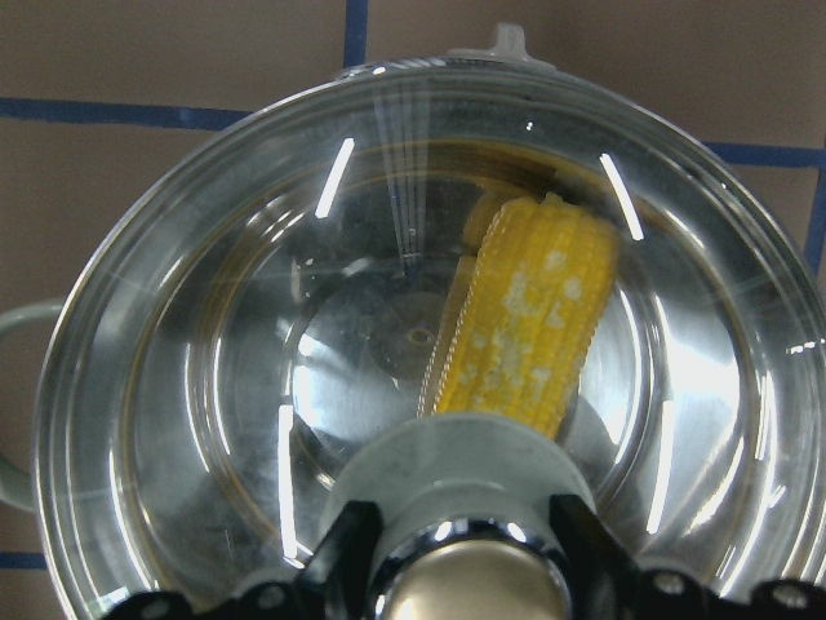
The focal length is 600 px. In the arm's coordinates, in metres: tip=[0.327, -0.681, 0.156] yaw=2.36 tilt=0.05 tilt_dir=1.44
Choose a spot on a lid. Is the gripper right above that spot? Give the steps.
Lid: at (248, 330)
Where the gripper would land: (436, 412)
Error right in the picture ≈ -0.079 m
Error up in the picture ≈ 0.038 m
Picture right, in the arm's axes = (cos(yaw), sin(yaw)) = (cos(2.36), sin(2.36)) = (-0.710, 0.704)
Picture up, in the arm's axes = (-sin(yaw), cos(yaw)) = (-0.704, -0.710)
Move = error right × picture right + error up × picture up = -0.079 × (-0.710, 0.704) + 0.038 × (-0.704, -0.710) = (0.029, -0.083) m
Target = tip + move = (0.327, -0.681) + (0.029, -0.083) = (0.356, -0.764) m
Distance to move = √(0.029² + (-0.083)²) = 0.088 m
Lined up (within 0.02 m)? 0.088 ≥ 0.02, so no
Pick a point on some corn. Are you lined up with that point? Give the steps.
Corn: at (543, 268)
Where the gripper would land: (436, 412)
Error right in the picture ≈ 0.036 m
Error up in the picture ≈ 0.066 m
Picture right, in the arm's axes = (cos(yaw), sin(yaw)) = (cos(2.36), sin(2.36)) = (-0.710, 0.704)
Picture up, in the arm's axes = (-sin(yaw), cos(yaw)) = (-0.704, -0.710)
Move = error right × picture right + error up × picture up = 0.036 × (-0.710, 0.704) + 0.066 × (-0.704, -0.710) = (-0.072, -0.022) m
Target = tip + move = (0.327, -0.681) + (-0.072, -0.022) = (0.255, -0.703) m
Distance to move = √((-0.072)² + (-0.022)²) = 0.075 m
Lined up (within 0.02 m)? 0.075 ≥ 0.02, so no
